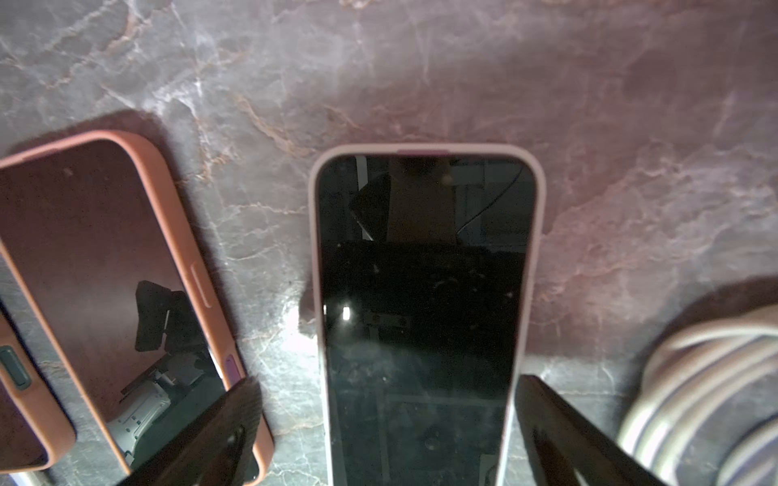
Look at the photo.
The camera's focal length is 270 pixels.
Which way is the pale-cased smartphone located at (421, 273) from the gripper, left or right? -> right
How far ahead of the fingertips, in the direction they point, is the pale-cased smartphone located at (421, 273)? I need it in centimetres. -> 2.0 centimeters
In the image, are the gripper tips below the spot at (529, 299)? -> yes
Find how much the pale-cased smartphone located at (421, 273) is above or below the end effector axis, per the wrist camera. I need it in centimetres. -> up by 3.4 centimeters
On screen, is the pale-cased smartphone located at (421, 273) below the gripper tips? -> no
